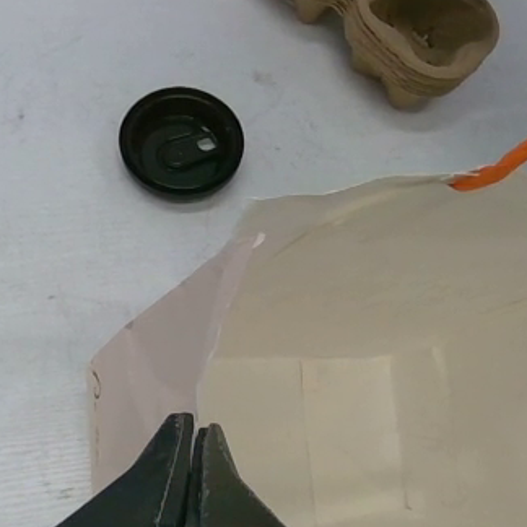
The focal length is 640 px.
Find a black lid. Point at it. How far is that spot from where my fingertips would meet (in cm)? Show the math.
Where the fingertips would meet: pixel (194, 434), depth ≈ 14.9 cm
Black lid: pixel (181, 140), depth ≈ 47.8 cm
Ahead = object depth - fingertip depth = 47.8 - 14.9 = 32.9 cm
Right of the fingertips ≈ -2.1 cm
Down from the fingertips ≈ -18.1 cm
Distance = sqrt(ahead^2 + right^2 + down^2) = sqrt(32.9^2 + (-2.1)^2 + (-18.1)^2) = 37.6 cm
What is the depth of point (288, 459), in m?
0.392
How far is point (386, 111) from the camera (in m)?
0.528
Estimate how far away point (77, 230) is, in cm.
44.9
